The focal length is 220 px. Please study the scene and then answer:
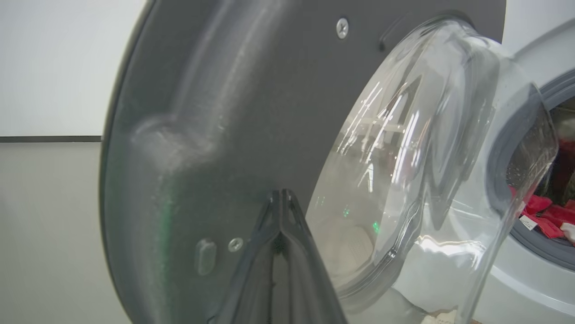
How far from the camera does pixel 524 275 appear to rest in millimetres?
357

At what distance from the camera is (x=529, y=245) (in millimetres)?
345

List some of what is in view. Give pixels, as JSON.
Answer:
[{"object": "washing machine door", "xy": [202, 112]}]
